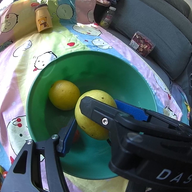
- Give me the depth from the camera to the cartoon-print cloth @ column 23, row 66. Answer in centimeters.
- 17.3 cm.
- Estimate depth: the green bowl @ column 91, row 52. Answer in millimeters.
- 156 mm.
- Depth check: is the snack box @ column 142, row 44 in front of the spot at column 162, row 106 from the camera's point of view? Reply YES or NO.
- NO.
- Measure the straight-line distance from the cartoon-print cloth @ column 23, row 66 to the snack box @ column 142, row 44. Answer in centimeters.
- 49.7 cm.
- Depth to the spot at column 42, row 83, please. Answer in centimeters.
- 11.7 cm.
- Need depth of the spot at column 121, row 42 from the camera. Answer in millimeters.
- 391 mm.
